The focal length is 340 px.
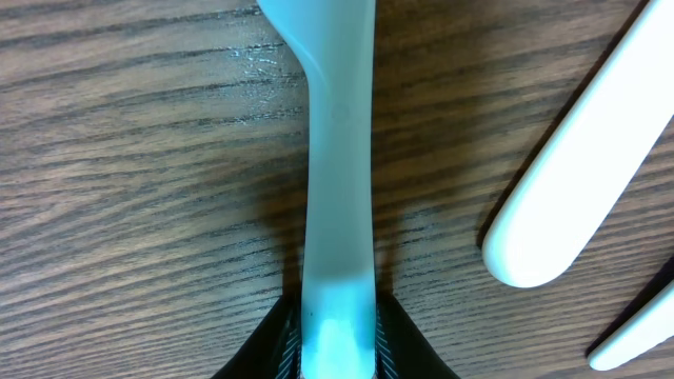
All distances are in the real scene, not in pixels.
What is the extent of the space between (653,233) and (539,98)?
51 millimetres

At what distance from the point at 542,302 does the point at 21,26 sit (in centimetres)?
13.7

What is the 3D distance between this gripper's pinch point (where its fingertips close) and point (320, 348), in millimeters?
11

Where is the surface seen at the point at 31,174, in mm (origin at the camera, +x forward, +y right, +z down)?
(77, -69, -3)

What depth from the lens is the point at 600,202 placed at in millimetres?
76

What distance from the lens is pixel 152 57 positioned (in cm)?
6.6

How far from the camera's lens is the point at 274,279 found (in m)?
0.091

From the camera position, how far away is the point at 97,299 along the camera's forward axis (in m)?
0.094

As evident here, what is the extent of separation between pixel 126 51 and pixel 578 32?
0.285ft

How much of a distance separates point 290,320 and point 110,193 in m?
0.051

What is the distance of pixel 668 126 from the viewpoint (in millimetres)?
73

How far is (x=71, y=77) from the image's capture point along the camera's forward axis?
6.8cm

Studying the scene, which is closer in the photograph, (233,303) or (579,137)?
(579,137)

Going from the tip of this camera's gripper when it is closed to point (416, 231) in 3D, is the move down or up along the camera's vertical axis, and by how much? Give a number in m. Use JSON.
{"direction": "up", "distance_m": 0.024}

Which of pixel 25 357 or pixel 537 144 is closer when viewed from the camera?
pixel 537 144

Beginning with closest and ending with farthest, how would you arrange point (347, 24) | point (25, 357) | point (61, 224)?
point (347, 24), point (61, 224), point (25, 357)

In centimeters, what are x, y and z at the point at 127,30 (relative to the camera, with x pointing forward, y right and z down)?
(6.4, -3.9, -3.0)

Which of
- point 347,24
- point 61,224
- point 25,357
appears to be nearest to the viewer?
point 347,24

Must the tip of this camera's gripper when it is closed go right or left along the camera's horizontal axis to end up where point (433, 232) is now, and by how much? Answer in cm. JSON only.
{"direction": "right", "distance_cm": 2.5}

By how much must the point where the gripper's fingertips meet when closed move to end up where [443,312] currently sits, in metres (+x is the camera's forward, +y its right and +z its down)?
(0.002, 0.032, 0.001)

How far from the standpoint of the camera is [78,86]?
0.225ft

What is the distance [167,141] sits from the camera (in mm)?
74

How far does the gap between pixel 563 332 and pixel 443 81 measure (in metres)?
0.086

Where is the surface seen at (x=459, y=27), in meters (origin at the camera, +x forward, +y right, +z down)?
(0.064, 0.024, -0.030)

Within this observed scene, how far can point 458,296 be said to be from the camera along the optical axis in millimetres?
94

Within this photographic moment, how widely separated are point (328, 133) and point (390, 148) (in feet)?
0.047
